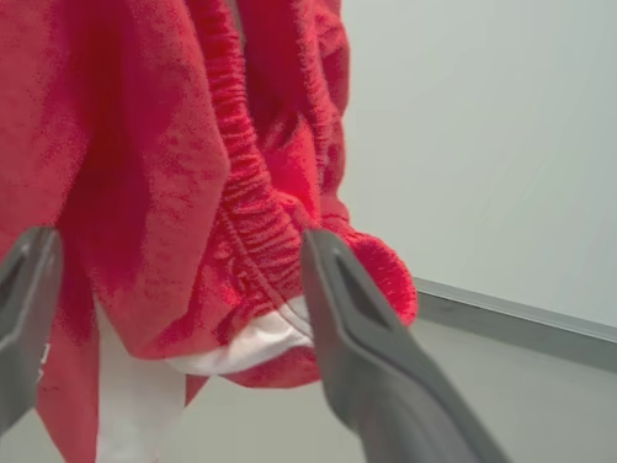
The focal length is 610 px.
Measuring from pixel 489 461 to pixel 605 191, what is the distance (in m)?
0.648

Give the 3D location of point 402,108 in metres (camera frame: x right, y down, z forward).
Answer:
(0.097, -0.132, 0.689)

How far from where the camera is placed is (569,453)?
0.709 meters

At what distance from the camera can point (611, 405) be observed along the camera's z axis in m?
0.765

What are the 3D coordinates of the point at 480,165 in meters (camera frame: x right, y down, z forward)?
(0.175, -0.070, 0.692)

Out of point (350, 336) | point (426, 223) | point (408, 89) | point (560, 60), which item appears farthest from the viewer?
point (426, 223)

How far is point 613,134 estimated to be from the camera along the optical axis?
63.2 cm

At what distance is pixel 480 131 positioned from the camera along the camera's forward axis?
0.672 m

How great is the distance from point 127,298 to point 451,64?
22.63 inches

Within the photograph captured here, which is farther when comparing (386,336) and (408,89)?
(408,89)

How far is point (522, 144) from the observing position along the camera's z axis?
665mm

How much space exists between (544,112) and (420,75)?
0.119 metres

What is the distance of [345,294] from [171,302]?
49mm

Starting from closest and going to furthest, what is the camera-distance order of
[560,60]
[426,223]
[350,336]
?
[350,336] < [560,60] < [426,223]

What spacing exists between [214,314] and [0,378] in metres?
0.061

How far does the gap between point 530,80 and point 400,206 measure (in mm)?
195

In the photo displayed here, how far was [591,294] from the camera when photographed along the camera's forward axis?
28.49 inches

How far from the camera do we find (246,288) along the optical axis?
13.5 cm

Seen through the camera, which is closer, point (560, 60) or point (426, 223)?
point (560, 60)

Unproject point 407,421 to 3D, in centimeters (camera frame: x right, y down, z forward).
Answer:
(1.1, 2.2, 7.8)

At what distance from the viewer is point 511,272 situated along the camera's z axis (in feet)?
2.443

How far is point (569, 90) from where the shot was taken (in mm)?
624

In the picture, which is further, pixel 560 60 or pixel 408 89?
pixel 408 89
